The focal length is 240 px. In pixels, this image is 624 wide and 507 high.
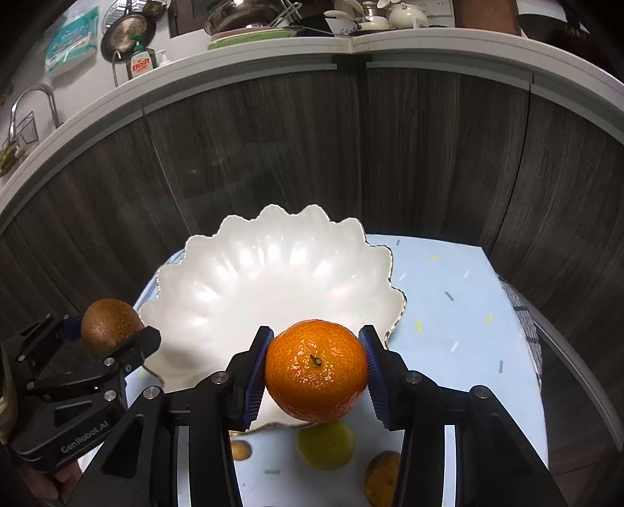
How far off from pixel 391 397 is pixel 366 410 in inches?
6.30

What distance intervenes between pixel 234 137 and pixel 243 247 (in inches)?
9.30

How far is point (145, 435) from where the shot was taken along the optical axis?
0.042 metres

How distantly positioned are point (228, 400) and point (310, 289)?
0.776 ft

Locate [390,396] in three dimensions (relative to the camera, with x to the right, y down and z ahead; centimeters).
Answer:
(2.4, 4.0, 6.6)

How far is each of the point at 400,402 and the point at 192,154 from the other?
0.472 metres

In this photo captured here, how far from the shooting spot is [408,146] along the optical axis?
1.312ft

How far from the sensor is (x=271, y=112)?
1.281 feet

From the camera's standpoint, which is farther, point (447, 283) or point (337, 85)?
point (337, 85)

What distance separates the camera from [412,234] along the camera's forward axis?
20.09 inches

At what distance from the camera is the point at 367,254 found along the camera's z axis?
26.3 centimetres

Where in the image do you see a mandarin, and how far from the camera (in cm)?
(317, 371), 8.2 cm

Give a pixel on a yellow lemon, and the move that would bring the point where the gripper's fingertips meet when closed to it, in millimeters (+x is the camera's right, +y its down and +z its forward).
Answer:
(327, 445), offset (8, 94, 14)

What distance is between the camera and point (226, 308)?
292 mm

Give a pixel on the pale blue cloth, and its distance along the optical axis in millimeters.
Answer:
(460, 312), 250 millimeters

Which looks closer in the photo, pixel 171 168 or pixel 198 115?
pixel 198 115

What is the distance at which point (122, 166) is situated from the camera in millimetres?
303

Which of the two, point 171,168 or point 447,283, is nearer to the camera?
point 447,283

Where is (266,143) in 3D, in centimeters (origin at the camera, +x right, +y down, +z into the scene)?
(-9.8, -25.1, 42.9)

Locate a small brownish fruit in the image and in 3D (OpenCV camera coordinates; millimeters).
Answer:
(240, 449), at (-66, 161, 161)

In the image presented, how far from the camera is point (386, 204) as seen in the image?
550mm
